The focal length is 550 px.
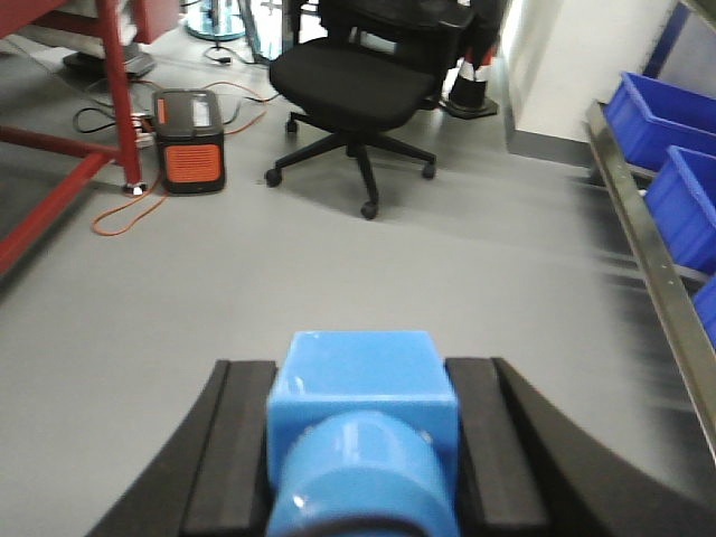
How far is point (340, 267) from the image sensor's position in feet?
5.632

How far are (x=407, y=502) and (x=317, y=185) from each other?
197.9cm

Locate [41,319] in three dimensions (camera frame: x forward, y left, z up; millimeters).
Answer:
(1440, 794, -174)

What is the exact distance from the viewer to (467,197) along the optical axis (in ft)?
6.877

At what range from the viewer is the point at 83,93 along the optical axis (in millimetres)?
2306

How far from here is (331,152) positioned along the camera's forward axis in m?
2.214

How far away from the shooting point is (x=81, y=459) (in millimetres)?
1185

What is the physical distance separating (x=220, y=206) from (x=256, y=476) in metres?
1.846

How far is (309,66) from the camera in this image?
1836 mm

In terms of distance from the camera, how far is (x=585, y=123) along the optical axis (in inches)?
81.95

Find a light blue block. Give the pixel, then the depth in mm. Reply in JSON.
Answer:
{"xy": [360, 386], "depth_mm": 92}

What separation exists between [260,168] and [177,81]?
2.505 feet

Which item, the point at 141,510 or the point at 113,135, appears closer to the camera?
the point at 141,510

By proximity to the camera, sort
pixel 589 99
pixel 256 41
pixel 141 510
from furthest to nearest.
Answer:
pixel 256 41 > pixel 589 99 > pixel 141 510

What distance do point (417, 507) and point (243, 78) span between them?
8.875ft

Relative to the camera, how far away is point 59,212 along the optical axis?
1598 mm

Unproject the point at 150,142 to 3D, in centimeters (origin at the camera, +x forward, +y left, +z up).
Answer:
(208.3, 75.3, 40.3)

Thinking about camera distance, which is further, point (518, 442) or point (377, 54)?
point (377, 54)
